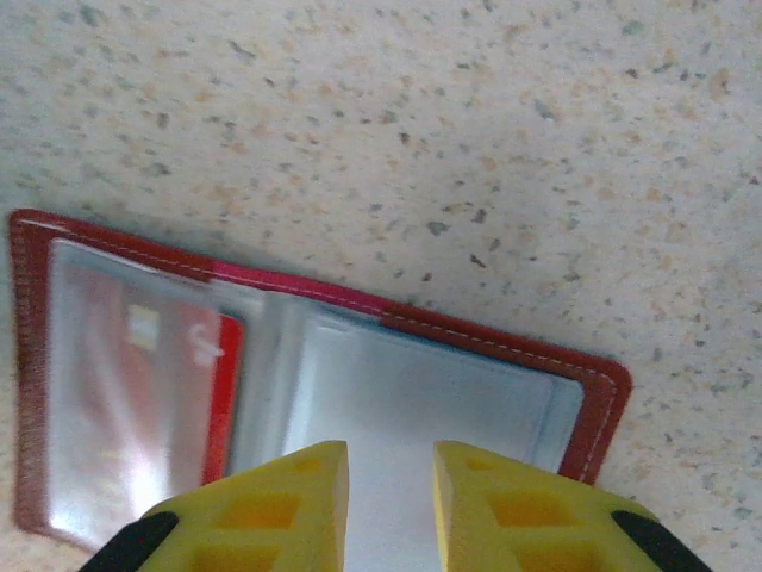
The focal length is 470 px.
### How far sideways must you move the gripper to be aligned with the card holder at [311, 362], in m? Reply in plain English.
The off-center distance of the card holder at [311, 362] from the gripper centerline is 0.020 meters to the left.

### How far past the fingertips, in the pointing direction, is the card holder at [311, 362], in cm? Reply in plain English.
The axial distance from the jaws to the card holder at [311, 362] is 3.1 centimeters.

